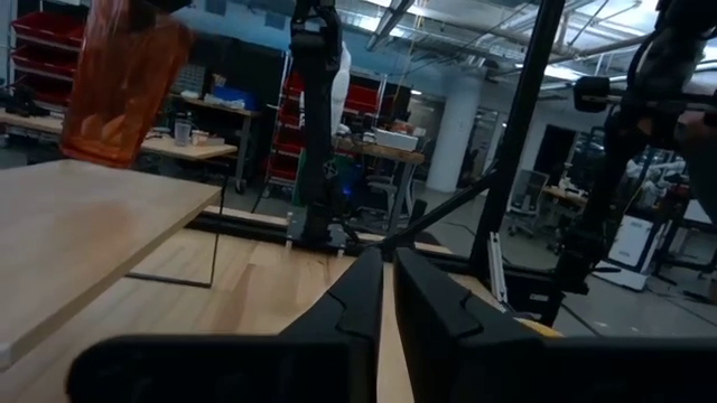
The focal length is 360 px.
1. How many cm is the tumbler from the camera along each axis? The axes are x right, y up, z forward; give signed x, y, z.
[-24.6, 12.2, 36.3]
